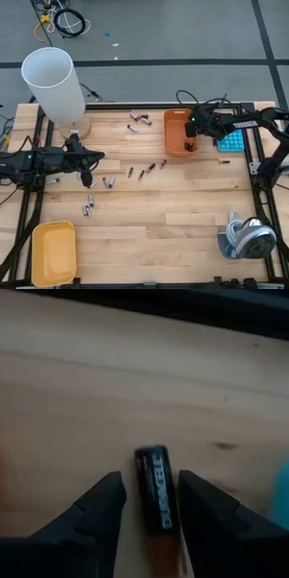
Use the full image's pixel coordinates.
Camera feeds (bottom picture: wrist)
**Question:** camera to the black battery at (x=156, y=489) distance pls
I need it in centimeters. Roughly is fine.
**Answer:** Estimated at 10cm.

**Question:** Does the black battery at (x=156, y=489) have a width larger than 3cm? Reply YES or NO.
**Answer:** NO

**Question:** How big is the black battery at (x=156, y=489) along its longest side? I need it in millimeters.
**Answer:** Around 32mm, longest side.

